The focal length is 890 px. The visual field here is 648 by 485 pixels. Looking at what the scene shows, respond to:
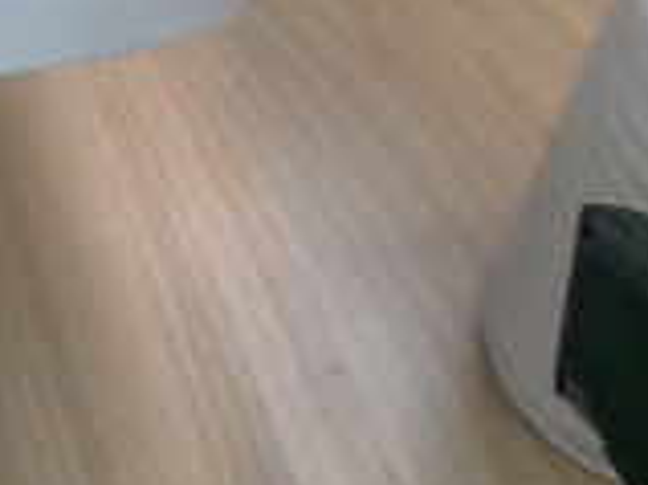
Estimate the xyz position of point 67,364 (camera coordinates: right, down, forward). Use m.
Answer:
(-0.057, 0.027, 0.191)

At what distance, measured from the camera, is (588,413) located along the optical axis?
9.8 centimetres

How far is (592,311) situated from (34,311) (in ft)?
0.453

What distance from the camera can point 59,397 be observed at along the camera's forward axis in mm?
187

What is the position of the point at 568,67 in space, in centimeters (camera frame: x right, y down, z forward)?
(6.4, -4.7, 24.9)

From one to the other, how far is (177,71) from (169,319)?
0.250 feet

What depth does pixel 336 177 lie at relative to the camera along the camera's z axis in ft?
0.734

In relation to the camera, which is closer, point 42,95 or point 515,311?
point 515,311

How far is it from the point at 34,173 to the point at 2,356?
0.051 metres

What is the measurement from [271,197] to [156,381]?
55 millimetres

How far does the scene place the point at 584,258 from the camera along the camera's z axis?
96mm

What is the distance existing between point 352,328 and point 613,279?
113mm

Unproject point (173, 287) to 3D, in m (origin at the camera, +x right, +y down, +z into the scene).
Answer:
(-0.035, 0.010, 0.204)

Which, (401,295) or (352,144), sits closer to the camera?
(401,295)

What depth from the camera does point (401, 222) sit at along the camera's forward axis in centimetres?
21.8

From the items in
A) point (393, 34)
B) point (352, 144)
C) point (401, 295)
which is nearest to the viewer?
point (401, 295)

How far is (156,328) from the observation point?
198 mm

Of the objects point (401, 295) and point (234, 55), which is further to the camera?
point (234, 55)

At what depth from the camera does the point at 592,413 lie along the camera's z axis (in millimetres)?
98

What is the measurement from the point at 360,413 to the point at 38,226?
0.290ft

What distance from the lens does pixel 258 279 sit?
0.207 m

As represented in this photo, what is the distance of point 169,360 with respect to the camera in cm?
19.4

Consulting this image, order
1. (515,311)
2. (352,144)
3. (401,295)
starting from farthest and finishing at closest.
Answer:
(352,144), (401,295), (515,311)
